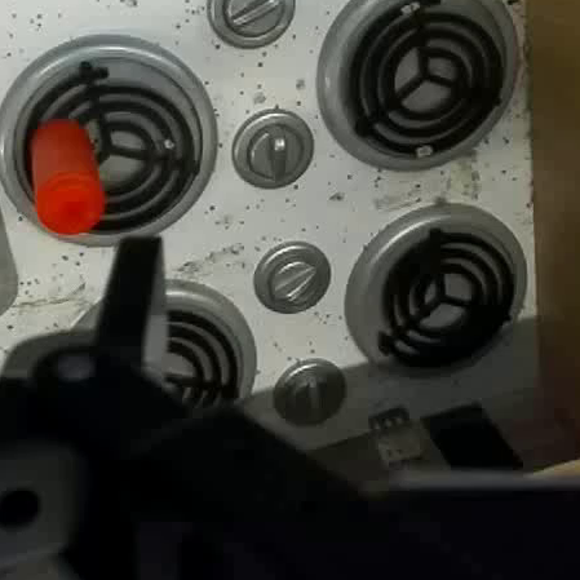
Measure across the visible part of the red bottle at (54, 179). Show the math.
Actual size ~ 3.4 cm
Opposite edges: (31, 184), (98, 170)
Apparent size = sqrt((98 - 31)**2 + (184 - 170)**2) = 68 px
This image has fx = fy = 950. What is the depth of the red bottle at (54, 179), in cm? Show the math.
Distance = focal length * actual size / apparent size = 950 * 3.4 / 68 = 47.5 cm
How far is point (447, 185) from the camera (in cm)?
63.6
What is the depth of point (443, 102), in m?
0.605
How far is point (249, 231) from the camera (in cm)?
61.5
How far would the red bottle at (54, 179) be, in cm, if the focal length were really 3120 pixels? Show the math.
Distance = focal length * actual size / apparent size = 3120 * 3.4 / 68 = 156.0 cm
